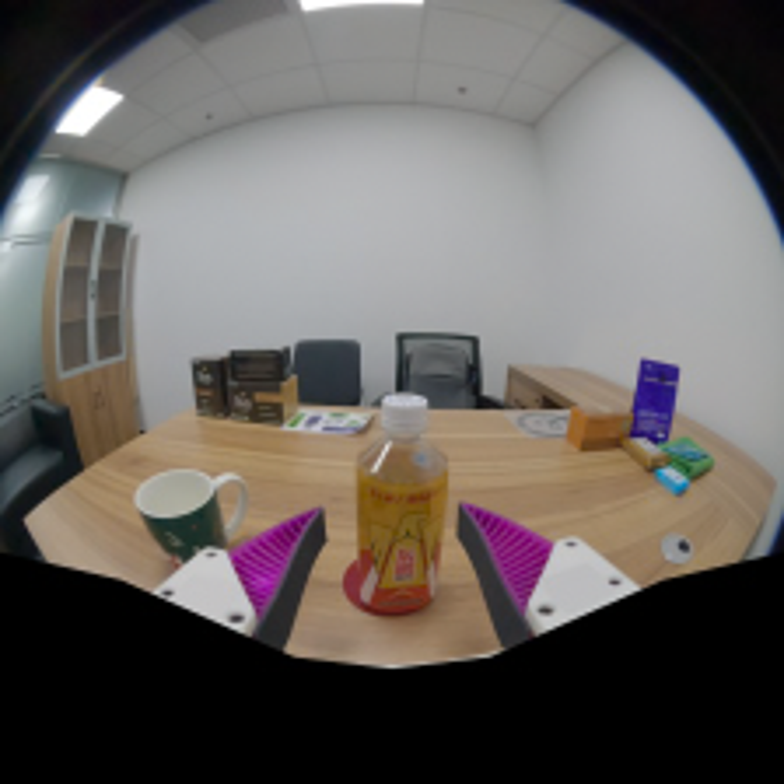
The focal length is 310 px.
Operator: Is the bottle small enough across to fit a 2 centimeters opening? Answer yes or no.
Robot: no
Operator: Find which of the bottle and the red coaster lies farther from the camera.
Robot: the red coaster
Operator: Using depth, how far is the bottle at pixel x=400, y=502 from the desk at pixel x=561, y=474?
Robot: ~40.0 centimeters
